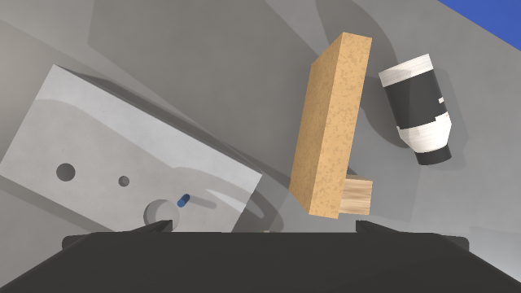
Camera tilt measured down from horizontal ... 86 degrees
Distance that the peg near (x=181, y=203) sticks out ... 2.3 cm
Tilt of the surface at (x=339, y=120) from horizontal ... 0 degrees
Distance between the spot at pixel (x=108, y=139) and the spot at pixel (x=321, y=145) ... 18.8 cm
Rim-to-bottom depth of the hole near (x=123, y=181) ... 0.8 cm
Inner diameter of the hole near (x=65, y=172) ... 1.7 cm
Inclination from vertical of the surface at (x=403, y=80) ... 49 degrees
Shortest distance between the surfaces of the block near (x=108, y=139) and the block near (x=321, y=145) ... 3.3 cm
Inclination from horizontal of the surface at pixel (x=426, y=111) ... 16 degrees
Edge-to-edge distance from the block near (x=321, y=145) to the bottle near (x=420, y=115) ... 4.3 cm
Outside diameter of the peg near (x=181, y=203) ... 0.7 cm
